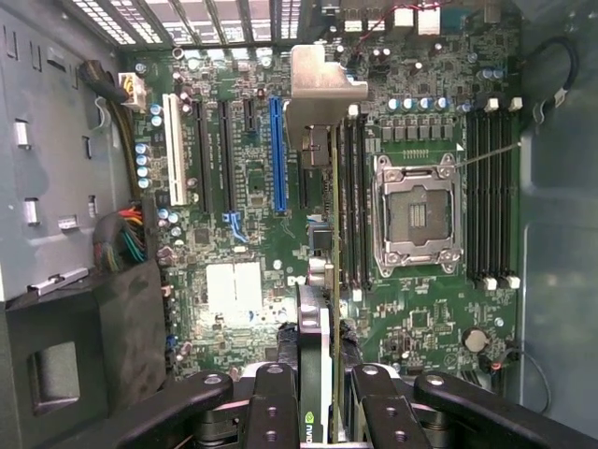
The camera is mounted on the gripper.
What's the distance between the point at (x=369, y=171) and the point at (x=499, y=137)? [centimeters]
11.3 cm

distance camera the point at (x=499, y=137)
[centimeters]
30.7 cm

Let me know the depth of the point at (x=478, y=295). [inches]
12.7 in

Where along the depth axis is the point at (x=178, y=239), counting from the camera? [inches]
12.0 in

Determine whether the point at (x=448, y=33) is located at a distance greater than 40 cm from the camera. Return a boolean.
False

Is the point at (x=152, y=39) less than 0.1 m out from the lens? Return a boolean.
False

